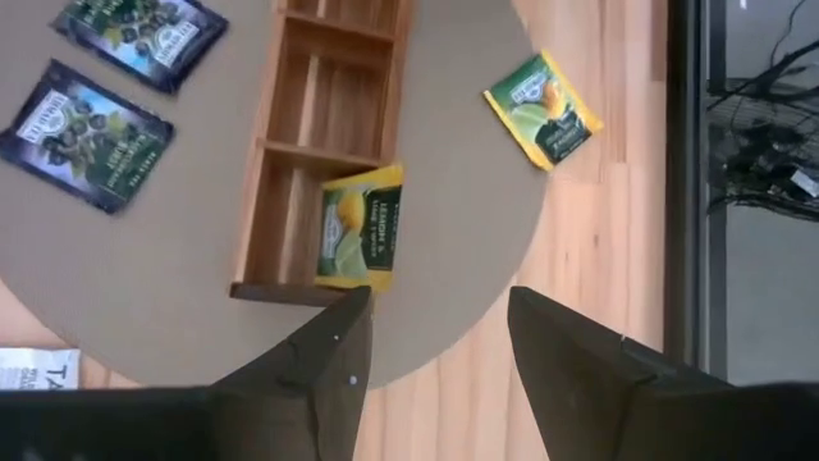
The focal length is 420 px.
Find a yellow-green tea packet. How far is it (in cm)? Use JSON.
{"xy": [362, 197], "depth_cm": 23.1}
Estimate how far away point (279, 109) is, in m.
0.25
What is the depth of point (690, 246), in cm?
32.3
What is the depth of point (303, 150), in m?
0.23
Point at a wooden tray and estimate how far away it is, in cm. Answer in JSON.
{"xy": [325, 129], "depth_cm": 27.3}
